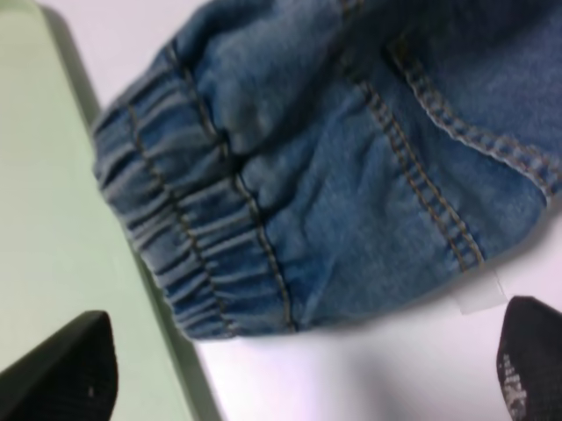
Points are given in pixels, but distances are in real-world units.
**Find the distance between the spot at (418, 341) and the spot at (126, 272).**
13.6 cm

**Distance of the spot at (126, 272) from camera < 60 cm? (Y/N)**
Y

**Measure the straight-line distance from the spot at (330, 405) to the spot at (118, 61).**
18.8 cm

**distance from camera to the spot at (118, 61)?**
26.6 cm

